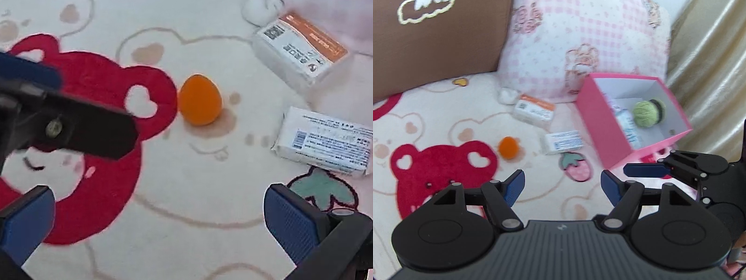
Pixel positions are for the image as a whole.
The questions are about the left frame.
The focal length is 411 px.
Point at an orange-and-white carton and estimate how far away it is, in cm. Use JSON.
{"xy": [302, 47], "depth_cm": 35.5}
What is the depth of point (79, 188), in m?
0.362
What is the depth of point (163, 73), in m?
0.417
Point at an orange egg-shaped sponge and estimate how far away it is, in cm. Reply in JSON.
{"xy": [201, 100], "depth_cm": 35.4}
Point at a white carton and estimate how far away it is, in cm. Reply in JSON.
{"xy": [325, 141], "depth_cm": 31.1}
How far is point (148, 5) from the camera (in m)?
0.478
